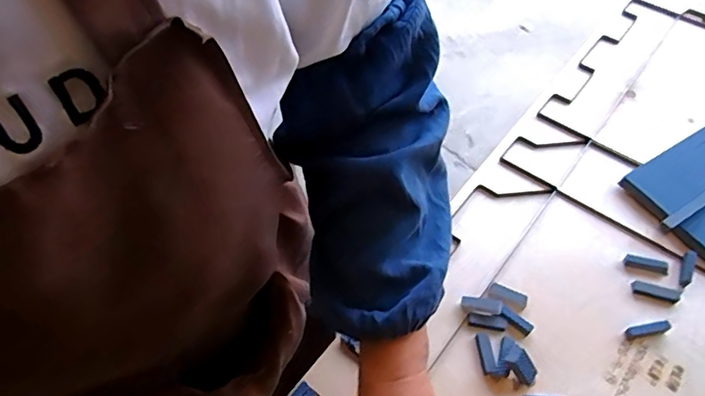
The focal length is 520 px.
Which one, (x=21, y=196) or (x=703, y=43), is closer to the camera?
(x=21, y=196)

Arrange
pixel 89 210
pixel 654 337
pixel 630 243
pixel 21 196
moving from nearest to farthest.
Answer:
pixel 21 196, pixel 89 210, pixel 654 337, pixel 630 243

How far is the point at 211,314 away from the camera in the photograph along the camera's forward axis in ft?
0.956

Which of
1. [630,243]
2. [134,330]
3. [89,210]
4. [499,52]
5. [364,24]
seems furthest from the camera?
[499,52]

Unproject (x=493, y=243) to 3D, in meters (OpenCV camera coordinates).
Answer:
(0.162, 0.053, 0.593)

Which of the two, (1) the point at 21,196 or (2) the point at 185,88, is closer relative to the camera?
(1) the point at 21,196

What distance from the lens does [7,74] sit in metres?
0.162

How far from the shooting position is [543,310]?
519 mm

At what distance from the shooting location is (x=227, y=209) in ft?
0.801

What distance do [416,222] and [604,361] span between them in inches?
10.61

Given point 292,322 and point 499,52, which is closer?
point 292,322

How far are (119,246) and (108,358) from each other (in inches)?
3.07

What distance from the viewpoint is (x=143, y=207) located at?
207 mm

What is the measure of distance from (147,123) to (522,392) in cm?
41.9

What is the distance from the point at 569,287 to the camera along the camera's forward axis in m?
0.541

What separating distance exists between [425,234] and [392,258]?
0.130 feet

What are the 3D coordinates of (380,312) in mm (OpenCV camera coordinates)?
(19, 78, 353)

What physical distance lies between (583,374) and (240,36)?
443mm

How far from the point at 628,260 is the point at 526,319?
14.3 centimetres

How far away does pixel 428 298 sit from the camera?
35.4 centimetres

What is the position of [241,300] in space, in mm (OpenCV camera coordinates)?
(-66, 62, 309)

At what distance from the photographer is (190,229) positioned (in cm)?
22.9

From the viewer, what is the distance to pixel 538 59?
6.839 feet
